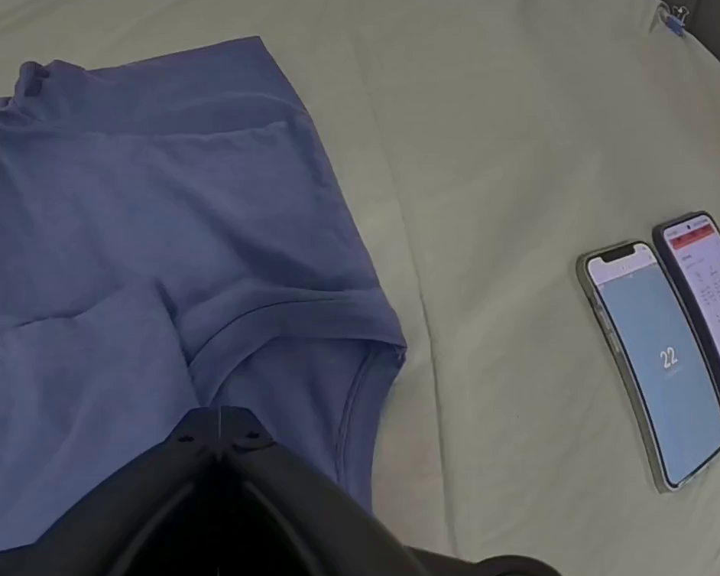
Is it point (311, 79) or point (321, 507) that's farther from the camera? point (311, 79)
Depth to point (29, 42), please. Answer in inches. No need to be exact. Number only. 12
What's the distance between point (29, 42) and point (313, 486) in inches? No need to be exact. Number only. 19
